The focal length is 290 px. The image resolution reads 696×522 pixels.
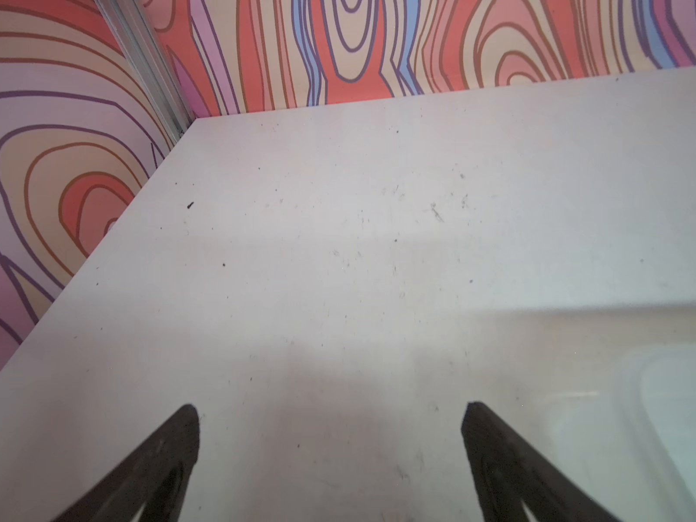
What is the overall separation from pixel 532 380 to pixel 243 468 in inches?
5.96

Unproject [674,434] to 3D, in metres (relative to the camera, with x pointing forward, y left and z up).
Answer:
(0.139, -0.143, -0.072)

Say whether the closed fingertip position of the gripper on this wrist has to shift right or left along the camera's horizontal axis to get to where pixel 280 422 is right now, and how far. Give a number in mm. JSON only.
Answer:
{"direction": "left", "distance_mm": 31}

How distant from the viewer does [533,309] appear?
18.0 cm

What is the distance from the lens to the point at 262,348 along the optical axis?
0.594 ft

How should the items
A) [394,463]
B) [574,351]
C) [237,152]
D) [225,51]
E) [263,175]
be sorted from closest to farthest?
1. [394,463]
2. [574,351]
3. [263,175]
4. [237,152]
5. [225,51]

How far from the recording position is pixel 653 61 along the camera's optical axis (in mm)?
370

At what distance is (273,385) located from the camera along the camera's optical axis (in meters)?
0.17

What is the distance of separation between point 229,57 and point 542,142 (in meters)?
0.39

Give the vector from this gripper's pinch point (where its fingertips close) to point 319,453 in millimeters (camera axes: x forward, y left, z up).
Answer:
(49, 9, -39)

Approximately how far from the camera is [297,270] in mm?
216

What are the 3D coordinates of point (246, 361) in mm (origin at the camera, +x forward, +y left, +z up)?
(177, 63, -57)

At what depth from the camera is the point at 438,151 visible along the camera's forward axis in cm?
29.0

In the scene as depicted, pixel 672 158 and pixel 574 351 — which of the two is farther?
pixel 672 158

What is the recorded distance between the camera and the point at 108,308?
0.21 meters

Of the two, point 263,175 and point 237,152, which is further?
point 237,152

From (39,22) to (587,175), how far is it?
499mm

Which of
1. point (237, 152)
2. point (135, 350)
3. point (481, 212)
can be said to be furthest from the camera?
point (237, 152)

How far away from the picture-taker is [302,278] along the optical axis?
0.21 meters

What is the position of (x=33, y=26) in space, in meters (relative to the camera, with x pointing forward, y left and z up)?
(0.245, 0.286, 0.199)

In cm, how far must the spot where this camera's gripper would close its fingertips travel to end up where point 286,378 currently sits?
8.0

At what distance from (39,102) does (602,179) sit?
19.31 inches

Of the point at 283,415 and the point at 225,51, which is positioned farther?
the point at 225,51

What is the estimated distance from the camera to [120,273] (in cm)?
23.2

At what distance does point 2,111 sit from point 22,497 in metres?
0.27

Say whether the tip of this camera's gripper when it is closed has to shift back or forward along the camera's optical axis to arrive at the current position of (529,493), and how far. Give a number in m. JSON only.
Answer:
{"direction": "back", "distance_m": 0.026}
